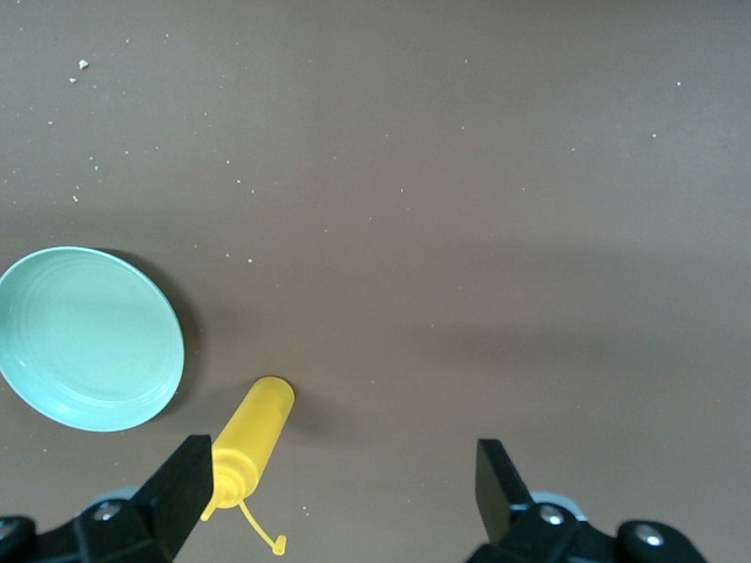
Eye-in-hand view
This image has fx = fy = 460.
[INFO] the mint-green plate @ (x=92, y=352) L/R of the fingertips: Left.
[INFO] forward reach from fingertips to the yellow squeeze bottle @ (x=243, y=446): 7.6 inches.
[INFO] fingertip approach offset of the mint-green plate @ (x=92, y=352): 12.3 inches.
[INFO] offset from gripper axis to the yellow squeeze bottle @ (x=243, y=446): 3.8 inches left / 3.7 inches down.
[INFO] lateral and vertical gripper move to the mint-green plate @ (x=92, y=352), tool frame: 11.4 inches left / 1.9 inches down.
